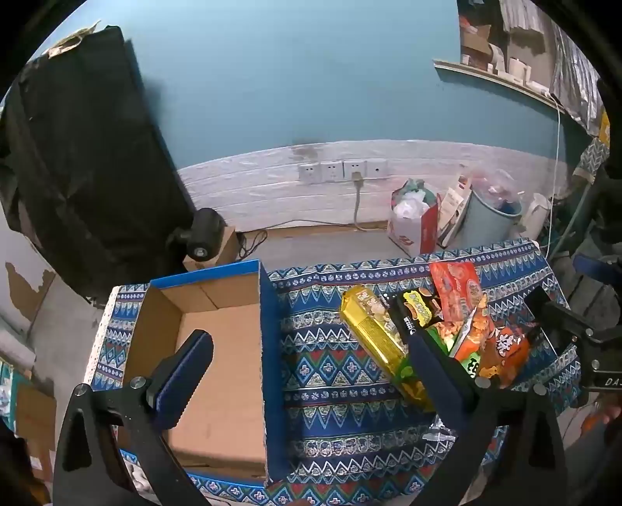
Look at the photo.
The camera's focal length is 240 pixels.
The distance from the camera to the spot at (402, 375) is 0.27 meters.
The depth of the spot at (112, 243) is 0.53 meters.
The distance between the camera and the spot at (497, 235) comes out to 0.71 meters.
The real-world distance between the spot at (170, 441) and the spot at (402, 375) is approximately 0.38 meters.
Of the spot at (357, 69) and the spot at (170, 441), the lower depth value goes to the spot at (170, 441).
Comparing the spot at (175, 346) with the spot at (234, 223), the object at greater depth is the spot at (234, 223).
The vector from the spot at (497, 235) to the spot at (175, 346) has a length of 1.07 meters.
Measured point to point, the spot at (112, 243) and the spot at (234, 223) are 0.59 meters apart.
